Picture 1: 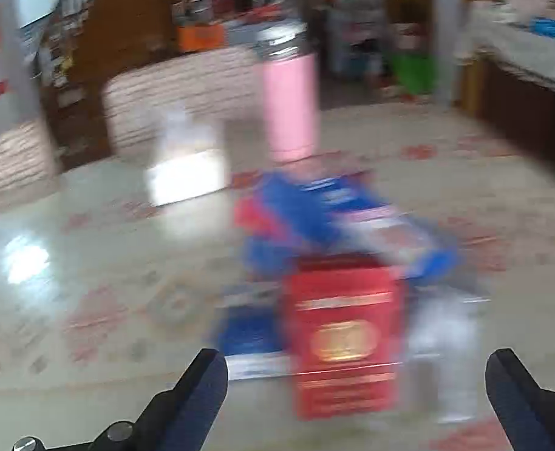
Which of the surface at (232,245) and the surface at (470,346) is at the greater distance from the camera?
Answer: the surface at (232,245)
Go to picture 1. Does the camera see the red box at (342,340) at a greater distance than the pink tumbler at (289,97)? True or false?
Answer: false
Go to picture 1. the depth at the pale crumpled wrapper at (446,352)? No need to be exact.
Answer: 0.23 m
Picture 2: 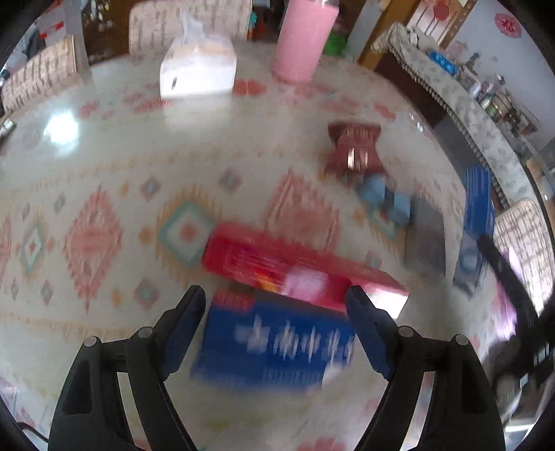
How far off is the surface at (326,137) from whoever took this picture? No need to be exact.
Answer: 0.23 m
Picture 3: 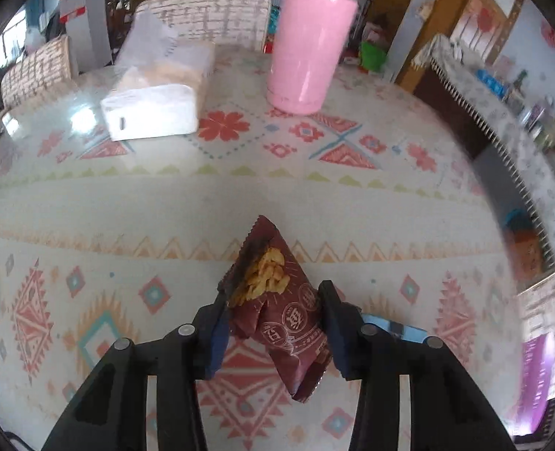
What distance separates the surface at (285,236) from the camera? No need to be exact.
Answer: 0.16 m
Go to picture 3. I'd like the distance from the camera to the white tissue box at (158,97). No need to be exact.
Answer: 0.15 m
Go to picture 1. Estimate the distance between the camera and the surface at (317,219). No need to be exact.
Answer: 0.24 m
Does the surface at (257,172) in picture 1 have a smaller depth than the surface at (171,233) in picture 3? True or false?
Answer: false
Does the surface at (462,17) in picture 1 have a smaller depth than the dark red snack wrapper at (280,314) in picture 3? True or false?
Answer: false
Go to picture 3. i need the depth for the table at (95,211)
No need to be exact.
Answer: 0.14 m
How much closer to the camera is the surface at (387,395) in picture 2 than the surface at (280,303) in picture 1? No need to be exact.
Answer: 0.22 m
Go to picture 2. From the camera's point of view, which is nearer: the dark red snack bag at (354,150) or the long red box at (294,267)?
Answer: the long red box
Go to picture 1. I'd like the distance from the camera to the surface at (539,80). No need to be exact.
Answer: 1.08 m
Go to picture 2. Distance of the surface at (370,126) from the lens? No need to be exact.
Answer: 0.19 m
